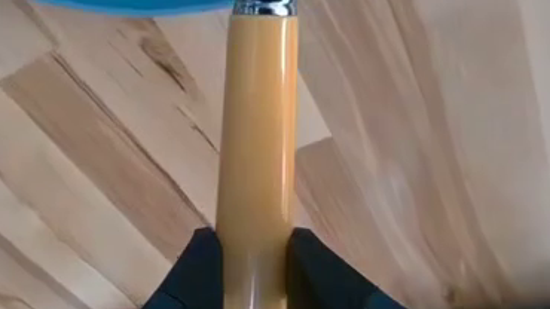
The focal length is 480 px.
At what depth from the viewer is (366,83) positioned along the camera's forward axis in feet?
0.740

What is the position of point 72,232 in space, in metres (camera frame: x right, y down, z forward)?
(-0.128, 0.049, 0.288)

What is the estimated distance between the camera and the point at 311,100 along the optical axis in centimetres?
23.0

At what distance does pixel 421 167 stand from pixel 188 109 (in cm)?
12.2

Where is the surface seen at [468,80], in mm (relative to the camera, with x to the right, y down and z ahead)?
(84, -32, 227)

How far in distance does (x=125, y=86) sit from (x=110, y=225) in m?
0.102

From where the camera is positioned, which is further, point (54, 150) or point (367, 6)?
point (54, 150)

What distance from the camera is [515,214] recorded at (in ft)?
0.928

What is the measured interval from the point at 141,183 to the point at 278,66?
18.6cm

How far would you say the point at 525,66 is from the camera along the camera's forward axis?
22.3 centimetres

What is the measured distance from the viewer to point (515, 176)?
26.5 cm

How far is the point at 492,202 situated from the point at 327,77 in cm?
12.3

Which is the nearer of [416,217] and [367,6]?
[367,6]

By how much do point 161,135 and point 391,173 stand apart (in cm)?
12.1

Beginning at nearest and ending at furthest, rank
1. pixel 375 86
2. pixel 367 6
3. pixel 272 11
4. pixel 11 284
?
1. pixel 272 11
2. pixel 367 6
3. pixel 375 86
4. pixel 11 284

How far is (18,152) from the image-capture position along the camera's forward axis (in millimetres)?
245

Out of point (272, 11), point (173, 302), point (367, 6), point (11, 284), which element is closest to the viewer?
point (173, 302)

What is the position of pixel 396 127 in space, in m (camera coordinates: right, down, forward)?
(0.057, -0.013, 0.241)

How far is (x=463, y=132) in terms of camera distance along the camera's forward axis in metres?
0.245

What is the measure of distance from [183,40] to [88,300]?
0.740ft

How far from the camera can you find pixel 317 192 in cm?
26.8

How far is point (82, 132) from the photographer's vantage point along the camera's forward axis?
239 mm

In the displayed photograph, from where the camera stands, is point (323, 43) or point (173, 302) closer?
point (173, 302)
